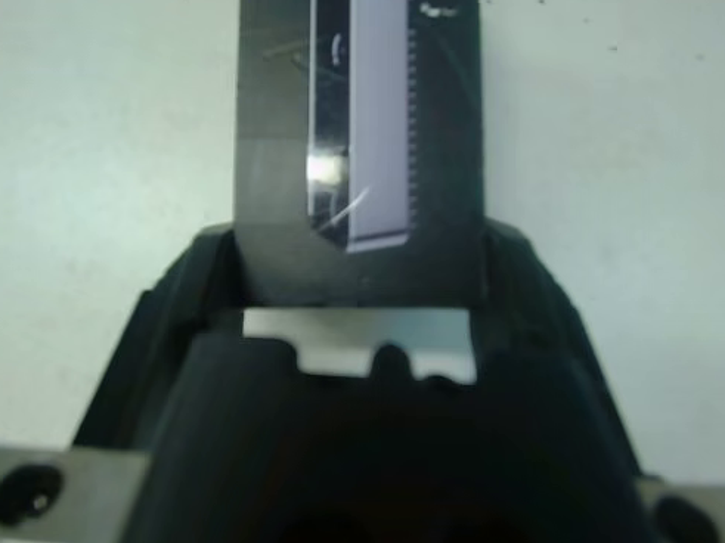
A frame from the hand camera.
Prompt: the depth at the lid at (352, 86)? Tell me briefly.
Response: Approximately 9.9 cm.

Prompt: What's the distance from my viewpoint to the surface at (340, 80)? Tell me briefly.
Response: The depth is 9.9 cm.

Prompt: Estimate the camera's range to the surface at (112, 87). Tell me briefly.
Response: It's about 13.5 cm away.

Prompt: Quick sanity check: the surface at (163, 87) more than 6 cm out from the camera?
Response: yes

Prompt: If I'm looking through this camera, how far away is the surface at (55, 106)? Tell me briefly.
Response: Maybe 13.2 cm.

